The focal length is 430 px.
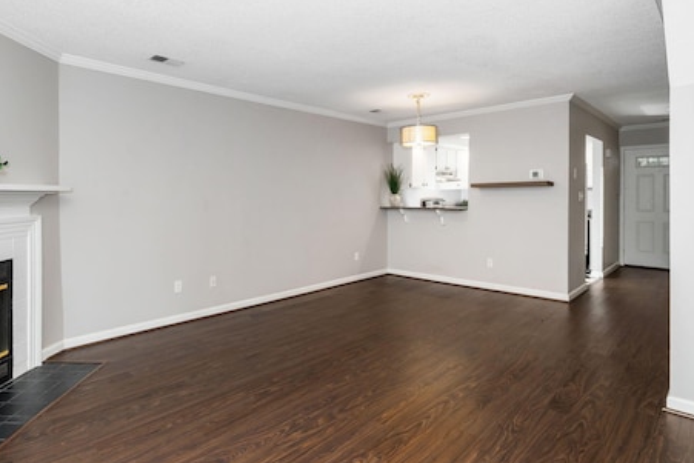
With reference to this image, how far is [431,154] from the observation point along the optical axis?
6.75 m

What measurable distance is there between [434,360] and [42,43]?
3.92m

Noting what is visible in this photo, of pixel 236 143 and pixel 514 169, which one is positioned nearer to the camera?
pixel 236 143

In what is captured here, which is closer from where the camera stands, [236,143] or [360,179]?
[236,143]

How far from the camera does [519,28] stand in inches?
125

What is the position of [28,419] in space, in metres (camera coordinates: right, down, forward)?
(-1.86, 1.09, 2.43)

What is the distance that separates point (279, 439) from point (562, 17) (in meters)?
3.22

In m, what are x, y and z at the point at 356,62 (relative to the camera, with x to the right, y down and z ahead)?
(0.07, -1.52, 3.83)

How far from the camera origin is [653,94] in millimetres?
5466

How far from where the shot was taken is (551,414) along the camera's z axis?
2741mm

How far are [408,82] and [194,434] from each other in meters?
3.75

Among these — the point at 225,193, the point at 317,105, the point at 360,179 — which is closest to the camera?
the point at 225,193

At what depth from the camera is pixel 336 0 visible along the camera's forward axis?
2608 millimetres

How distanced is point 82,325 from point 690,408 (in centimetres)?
435

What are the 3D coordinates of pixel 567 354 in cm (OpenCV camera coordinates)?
(176, 99, 376)

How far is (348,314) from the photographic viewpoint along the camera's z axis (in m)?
4.83

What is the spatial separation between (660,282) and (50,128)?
26.5ft

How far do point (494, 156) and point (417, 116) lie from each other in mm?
1151

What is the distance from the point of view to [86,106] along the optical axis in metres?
3.52

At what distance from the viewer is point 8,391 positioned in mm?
2751

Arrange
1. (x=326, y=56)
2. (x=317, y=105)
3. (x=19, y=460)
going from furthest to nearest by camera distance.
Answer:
(x=317, y=105) → (x=326, y=56) → (x=19, y=460)

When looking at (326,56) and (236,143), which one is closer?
(326,56)

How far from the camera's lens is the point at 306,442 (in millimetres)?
2339
